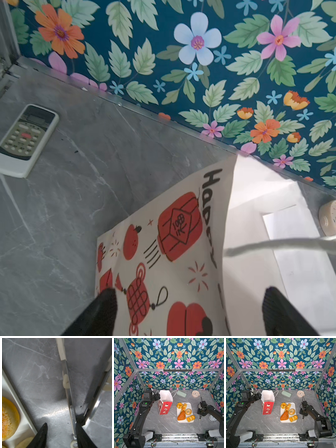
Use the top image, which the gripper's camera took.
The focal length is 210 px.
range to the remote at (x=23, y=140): 34.6 cm
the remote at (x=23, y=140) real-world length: 13.1 cm
